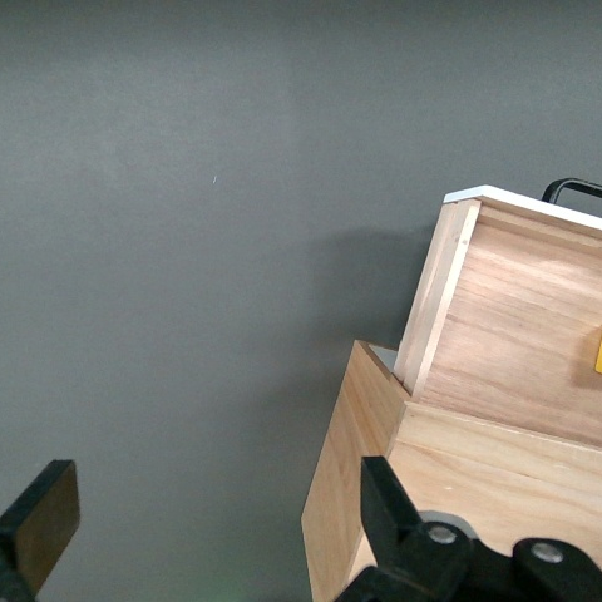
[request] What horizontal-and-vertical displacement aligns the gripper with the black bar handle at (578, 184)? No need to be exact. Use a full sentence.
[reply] To line the gripper up with the black bar handle at (578, 184), it should move 301mm to the right and 147mm up.
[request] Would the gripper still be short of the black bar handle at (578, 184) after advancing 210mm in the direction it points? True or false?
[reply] True
